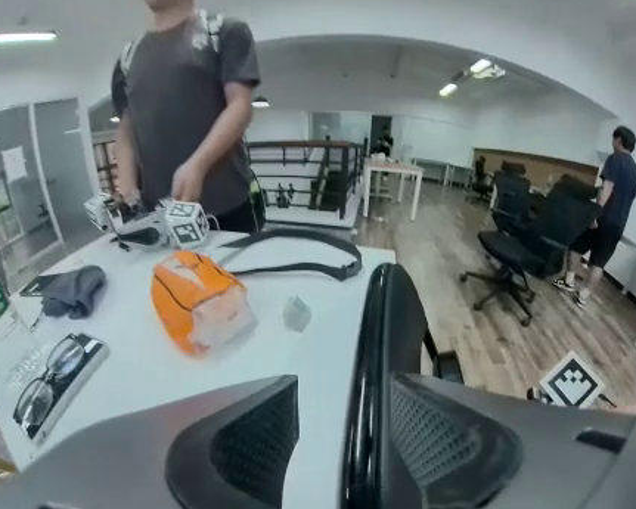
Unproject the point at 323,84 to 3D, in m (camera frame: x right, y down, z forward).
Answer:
(0.060, -4.582, 5.264)

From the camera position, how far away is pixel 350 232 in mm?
2603

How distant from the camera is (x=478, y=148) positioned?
4.994 metres

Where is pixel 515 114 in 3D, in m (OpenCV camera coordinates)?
(4.348, -3.335, 3.472)

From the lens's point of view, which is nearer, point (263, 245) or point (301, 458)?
point (301, 458)

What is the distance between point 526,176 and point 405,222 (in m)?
3.267

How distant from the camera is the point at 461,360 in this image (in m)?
0.992

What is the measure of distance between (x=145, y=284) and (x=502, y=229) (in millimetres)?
2145

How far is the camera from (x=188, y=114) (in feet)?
1.830

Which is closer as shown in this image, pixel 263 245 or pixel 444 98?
pixel 263 245

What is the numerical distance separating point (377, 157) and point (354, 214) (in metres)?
1.342

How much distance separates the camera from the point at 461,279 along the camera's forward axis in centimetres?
167.2

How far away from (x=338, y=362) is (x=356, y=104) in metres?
6.803

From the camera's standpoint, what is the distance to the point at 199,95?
542mm

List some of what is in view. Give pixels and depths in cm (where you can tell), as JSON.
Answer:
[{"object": "orange bag", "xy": [198, 300], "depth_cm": 23.6}, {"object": "person", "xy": [186, 90]}, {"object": "white table", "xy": [154, 371], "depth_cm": 22.1}]

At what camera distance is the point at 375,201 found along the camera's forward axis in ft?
12.944

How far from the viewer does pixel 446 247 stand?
226.8 cm

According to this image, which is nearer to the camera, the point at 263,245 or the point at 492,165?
the point at 263,245
